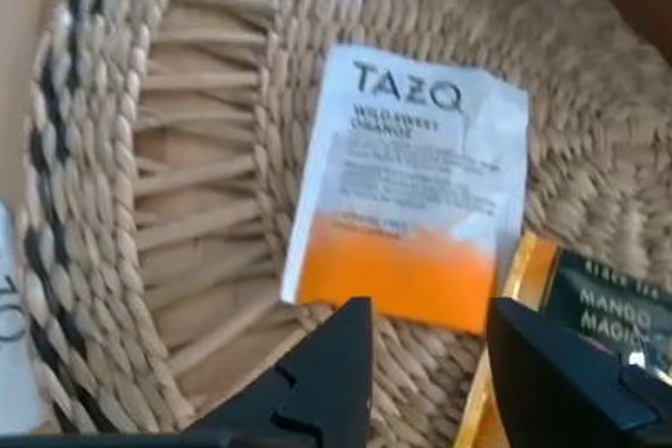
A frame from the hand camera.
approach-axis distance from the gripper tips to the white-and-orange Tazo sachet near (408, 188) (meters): 0.055
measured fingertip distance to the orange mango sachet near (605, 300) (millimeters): 69
